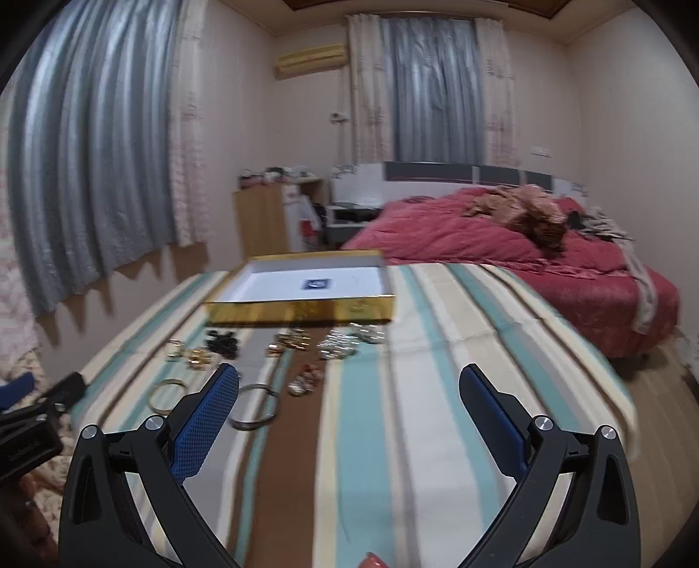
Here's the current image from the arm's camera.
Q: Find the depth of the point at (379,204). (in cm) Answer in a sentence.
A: From the viewpoint of this photo, the point at (379,204) is 221 centimeters away.
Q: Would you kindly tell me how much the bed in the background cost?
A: I'm sorry, but I can't tell the bed's price from the photo.
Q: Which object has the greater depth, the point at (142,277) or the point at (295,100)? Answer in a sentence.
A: In this photo, of the point at (142,277) and the point at (295,100), the more distant one is the point at (295,100).
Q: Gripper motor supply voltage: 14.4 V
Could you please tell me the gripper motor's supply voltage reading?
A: The gripper motor's supply voltage reading is 14.4 V.
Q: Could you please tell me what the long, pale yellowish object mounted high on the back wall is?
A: It looks like a wall-mounted air conditioner.
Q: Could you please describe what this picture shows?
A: A gripper is held over a striped surface with small groups of jewellery-like items and a shallow white and gold tray, in a bedroom with a red-covered bed and grey-blue curtains.
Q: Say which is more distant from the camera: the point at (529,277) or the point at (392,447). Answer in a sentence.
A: Between the point at (529,277) and the point at (392,447), the object deeper in the scene is the point at (529,277).
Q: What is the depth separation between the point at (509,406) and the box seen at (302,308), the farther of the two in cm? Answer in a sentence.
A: The front-to-back separation from the point at (509,406) back to the box seen at (302,308) is 25 centimeters.
